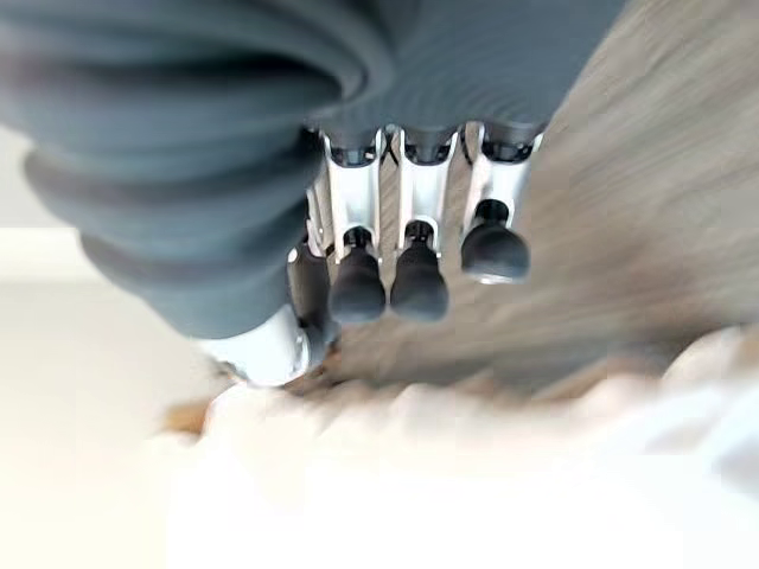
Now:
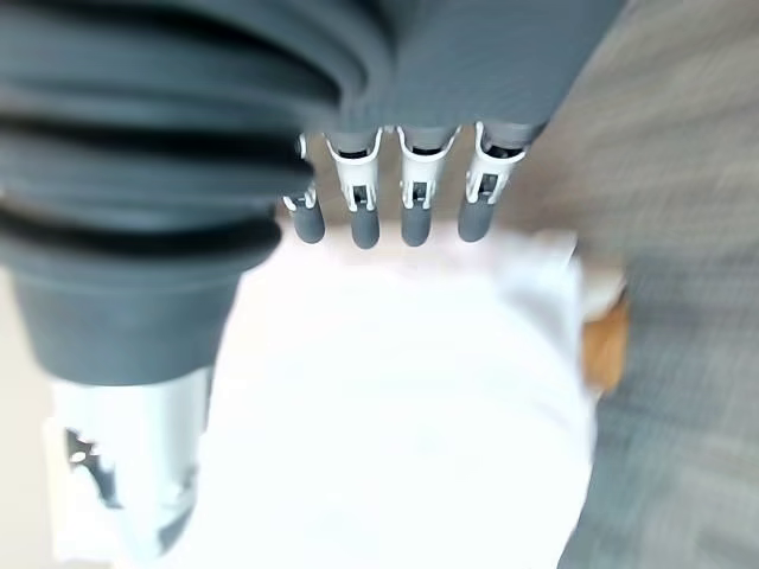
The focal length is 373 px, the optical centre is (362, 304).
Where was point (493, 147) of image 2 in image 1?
on the gripper
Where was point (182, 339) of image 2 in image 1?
moved
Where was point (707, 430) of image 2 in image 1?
out of view
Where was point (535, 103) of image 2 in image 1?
on the gripper
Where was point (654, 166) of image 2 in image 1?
out of view
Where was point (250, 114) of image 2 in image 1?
on the gripper
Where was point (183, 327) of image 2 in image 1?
moved
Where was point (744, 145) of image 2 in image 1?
out of view
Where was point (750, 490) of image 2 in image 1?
out of view
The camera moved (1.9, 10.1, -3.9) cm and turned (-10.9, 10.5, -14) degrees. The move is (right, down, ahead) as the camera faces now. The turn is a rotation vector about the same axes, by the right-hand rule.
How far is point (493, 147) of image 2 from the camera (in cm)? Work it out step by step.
Match in image 1: it moves with the camera, so can't triangulate
Depth by eye ≈ 12.3 cm
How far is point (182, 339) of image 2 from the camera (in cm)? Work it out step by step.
Match in image 1: it moved, so can't triangulate
Depth by eye ≈ 8.1 cm
